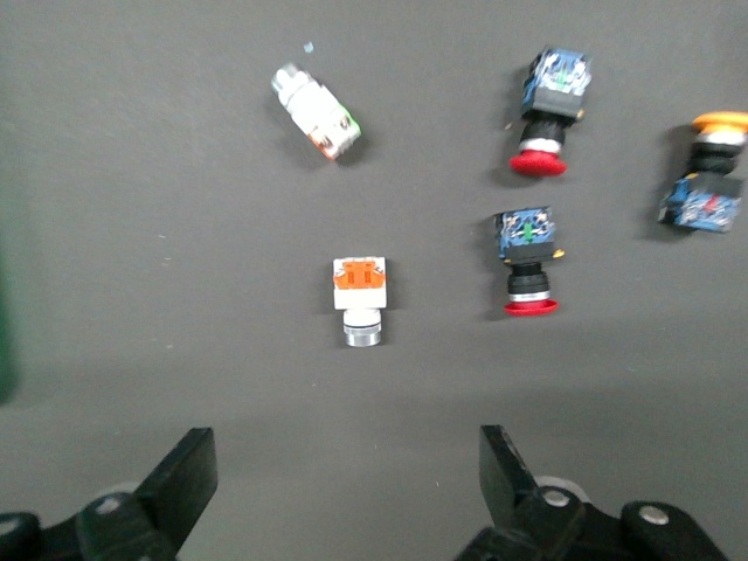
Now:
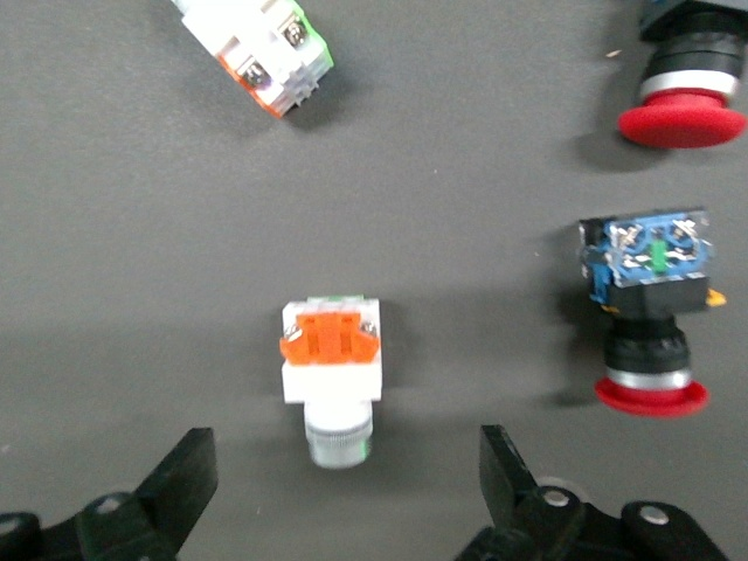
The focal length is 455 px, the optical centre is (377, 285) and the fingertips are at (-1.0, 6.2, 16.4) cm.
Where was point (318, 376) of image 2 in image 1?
[353, 295]
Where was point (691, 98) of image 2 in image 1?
[539, 154]
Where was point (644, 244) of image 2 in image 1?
[520, 225]
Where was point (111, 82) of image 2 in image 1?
[242, 141]
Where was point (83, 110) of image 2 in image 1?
[225, 156]
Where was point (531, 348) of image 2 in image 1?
[469, 286]
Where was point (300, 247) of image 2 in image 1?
[341, 229]
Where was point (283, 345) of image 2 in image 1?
[334, 278]
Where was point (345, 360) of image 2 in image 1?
[367, 286]
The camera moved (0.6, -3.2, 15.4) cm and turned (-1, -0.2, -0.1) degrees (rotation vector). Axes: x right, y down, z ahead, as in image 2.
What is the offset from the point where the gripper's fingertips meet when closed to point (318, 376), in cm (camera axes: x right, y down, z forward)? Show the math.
Match in image 1: (353, 295)
Lens distortion: small
Without the rotation = (353, 295) rotated by (1, 0.2, 0.1) degrees = (355, 287)
Parallax in y = 287 - 376 = -89 px
Pixels from centre = 287 - 285 = 2 px
Depth = (focal length * move down - pixels from centre * move ahead) / parallax = (455 * (-3.2) - 2 * 15.4) / (-89) = (-1456 - 30.8) / (-89) = -1486.8 / (-89) = 16.7 cm
Right of the camera = (x - centre x) * depth / focal length = (318 - 377) * 16.7 / 455 = -2.2 cm
Down from the camera = (y - centre y) * depth / focal length = (376 - 285) * 16.7 / 455 = 3.3 cm
From the fingertips = (right, down, depth) - fingertips = (-2.2, 3.3, 16.7) - (-1.0, 6.2, 16.4) = (-1.2, -2.9, 0.3) cm
Would closing now pinch that exact spot? no
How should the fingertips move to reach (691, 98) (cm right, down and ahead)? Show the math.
Match in image 1: (539, 154)
Lens distortion: small
Without the rotation = (539, 154) rotated by (1, 0.2, 0.1) degrees = (542, 145)
Parallax in x = 542 - 691 = -149 px
Pixels from centre = 542 - 377 = 165 px
Depth = (focal length * move right - pixels from centre * move ahead) / parallax = (455 * 0.6 - 165 * 15.4) / (-149) = (273 - 2541) / (-149) = -2268 / (-149) = 15.2 cm
Right of the camera = (x - centre x) * depth / focal length = (691 - 377) * 15.2 / 455 = 10.5 cm
Down from the camera = (y - centre y) * depth / focal length = (98 - 285) * 15.2 / 455 = -6.2 cm
From the fingertips = (right, down, depth) - fingertips = (10.5, -6.2, 15.2) - (-1.0, 6.2, 16.4) = (11.5, -12.4, -1.2) cm
Would closing now pinch that exact spot? no
